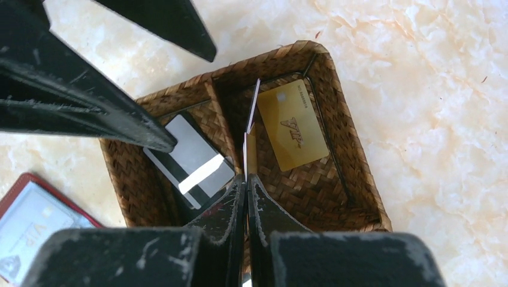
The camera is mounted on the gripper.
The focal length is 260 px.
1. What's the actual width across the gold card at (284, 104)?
Approximately 5.3 cm.
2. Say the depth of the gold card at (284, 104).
27.2 cm or so.
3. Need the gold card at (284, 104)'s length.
It's about 8.5 cm long.
